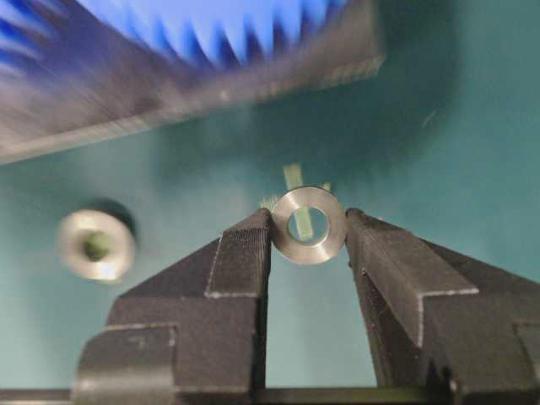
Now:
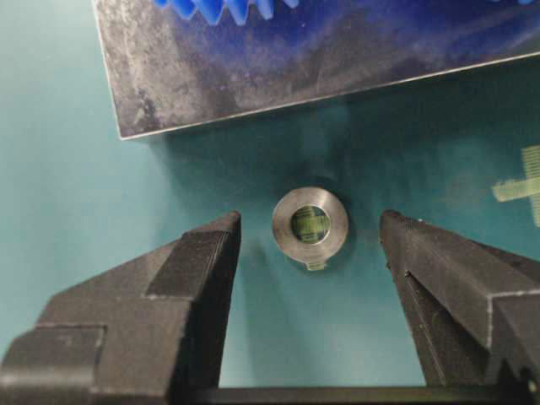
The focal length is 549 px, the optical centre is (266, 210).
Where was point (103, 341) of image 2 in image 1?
on the gripper
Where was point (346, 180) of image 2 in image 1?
[140, 218]
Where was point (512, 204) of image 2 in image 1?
hidden
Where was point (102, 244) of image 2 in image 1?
out of view
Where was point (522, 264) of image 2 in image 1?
on the gripper
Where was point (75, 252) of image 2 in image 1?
out of view
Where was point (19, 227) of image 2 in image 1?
out of view
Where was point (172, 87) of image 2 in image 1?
out of view
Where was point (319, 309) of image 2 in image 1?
hidden
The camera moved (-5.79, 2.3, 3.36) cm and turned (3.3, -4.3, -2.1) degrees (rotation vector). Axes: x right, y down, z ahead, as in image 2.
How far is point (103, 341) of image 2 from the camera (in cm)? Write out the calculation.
Match in image 1: it moves with the camera, so can't triangulate
Depth by eye ≈ 8.0 cm
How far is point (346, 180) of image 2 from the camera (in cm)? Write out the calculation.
Match in image 1: (140, 218)
Lens distortion: small
With the camera's turn undone = (140, 218) rotated by (-3.3, 4.3, 2.1) degrees = (182, 246)
Disparity in x = 182 - 346 = -164 px
Pixels from centre = 182 - 266 = -84 px
Depth = (focal length × move right - pixels from centre × move ahead) / disparity = (549 × (-5.79) - (-84) × 3.36) / (-164) = (-3178.71 - (-282.24)) / (-164) = -2896.47 / (-164) = 17.7 cm
